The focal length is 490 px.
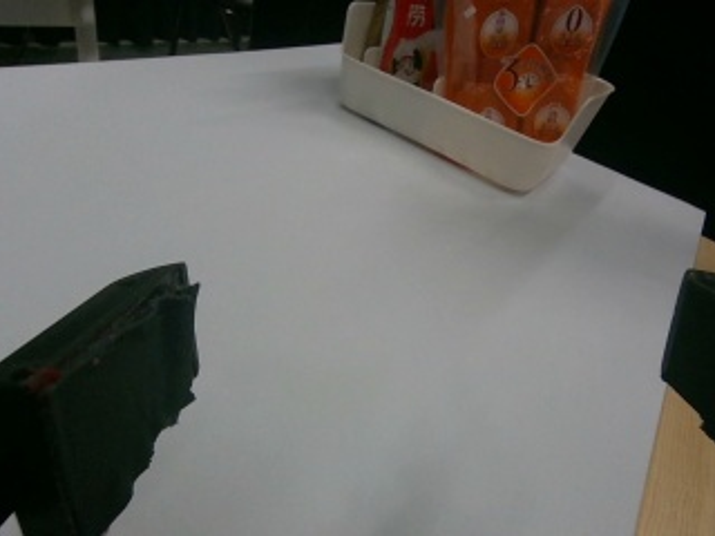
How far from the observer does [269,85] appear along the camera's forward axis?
19.01 inches

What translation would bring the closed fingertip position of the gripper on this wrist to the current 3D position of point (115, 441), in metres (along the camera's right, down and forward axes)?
(-0.048, 0.016, -0.047)

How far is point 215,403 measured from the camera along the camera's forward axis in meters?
0.194

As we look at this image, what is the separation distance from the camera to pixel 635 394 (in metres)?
0.251

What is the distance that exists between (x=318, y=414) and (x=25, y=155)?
24.3 cm

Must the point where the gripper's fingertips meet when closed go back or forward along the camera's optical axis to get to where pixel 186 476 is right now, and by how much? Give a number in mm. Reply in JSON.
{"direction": "forward", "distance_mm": 56}

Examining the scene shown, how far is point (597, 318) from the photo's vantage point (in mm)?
298

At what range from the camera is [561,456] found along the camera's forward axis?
0.685ft

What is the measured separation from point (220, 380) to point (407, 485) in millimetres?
86

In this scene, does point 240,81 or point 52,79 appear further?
point 240,81

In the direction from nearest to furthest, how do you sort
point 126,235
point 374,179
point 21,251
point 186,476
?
point 186,476 → point 21,251 → point 126,235 → point 374,179

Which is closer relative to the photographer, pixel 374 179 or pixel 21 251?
pixel 21 251

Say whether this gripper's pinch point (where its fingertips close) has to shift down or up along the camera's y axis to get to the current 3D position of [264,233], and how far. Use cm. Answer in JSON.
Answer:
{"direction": "up", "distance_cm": 2.8}

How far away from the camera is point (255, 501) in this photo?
167 millimetres

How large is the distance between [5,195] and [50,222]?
0.034 meters

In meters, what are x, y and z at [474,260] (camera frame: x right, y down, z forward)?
(0.078, -0.005, 0.318)

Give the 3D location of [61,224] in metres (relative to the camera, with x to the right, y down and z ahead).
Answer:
(-0.152, -0.022, 0.257)

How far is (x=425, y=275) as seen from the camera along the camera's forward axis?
29.3 centimetres

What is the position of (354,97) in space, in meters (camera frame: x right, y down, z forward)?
(-0.003, -0.163, 0.462)

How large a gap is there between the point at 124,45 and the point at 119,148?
7.379 ft

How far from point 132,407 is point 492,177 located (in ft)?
1.273

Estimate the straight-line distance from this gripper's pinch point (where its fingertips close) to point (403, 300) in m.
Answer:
0.158

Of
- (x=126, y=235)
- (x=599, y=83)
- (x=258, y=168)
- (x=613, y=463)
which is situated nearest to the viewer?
(x=613, y=463)

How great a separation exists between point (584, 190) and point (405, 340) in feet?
1.031

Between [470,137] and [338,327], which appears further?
[470,137]

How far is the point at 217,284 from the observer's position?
0.810 ft

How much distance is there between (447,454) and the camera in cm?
19.8
